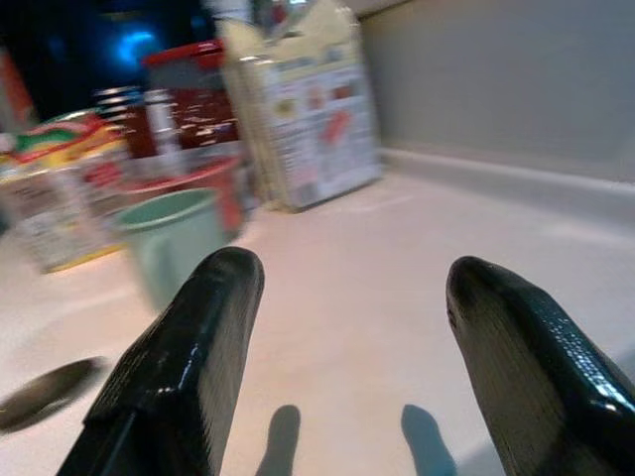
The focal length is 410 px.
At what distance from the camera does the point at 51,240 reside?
18.00 inches

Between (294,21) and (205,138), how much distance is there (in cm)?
17.4

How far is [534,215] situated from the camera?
346 mm

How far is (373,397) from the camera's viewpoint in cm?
20.2

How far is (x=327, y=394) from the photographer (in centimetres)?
20.9

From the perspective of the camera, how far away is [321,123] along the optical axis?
461mm

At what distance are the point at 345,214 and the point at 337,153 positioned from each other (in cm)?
8.3

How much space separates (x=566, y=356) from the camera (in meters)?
0.06

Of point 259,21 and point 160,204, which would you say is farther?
point 259,21

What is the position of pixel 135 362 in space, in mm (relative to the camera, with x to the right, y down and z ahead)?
(-29, 19, 62)

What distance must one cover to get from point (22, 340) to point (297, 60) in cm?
36.6

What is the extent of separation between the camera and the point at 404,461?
0.550 ft

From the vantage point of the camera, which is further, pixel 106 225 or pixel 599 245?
pixel 106 225

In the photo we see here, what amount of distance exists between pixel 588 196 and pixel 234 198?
12.74 inches

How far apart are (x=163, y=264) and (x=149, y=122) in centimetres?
25.2

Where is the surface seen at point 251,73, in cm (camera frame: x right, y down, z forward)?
(-7.2, -17.1, 41.9)

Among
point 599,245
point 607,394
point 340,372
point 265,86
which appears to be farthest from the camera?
point 265,86

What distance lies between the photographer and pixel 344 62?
45.4cm

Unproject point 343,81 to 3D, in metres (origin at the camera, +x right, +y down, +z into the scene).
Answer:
(0.026, -0.178, 0.459)

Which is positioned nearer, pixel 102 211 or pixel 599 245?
pixel 599 245

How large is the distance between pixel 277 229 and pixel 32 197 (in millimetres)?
270

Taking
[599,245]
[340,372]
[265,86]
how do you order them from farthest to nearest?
1. [265,86]
2. [599,245]
3. [340,372]

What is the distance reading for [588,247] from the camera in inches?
11.30
